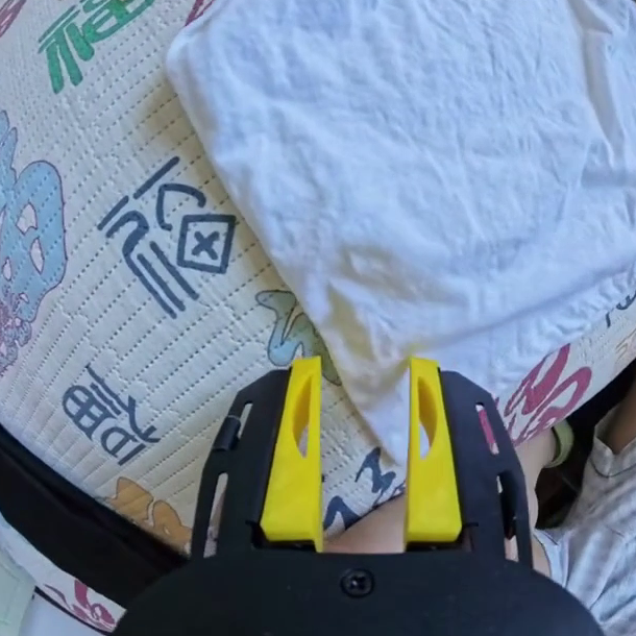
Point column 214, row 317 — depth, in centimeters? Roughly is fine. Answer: 20cm.
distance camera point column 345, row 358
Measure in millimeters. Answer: 204mm.
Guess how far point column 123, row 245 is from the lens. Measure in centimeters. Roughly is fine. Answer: 18cm.
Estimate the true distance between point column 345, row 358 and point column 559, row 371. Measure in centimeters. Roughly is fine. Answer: 24cm.
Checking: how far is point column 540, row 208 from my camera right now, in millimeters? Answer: 186mm.
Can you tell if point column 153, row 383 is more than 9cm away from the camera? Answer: Yes.
